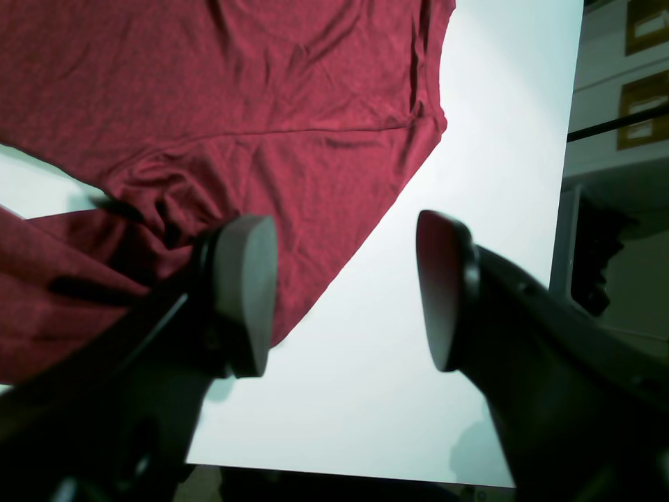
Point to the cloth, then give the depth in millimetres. [175, 91], 232 millimetres
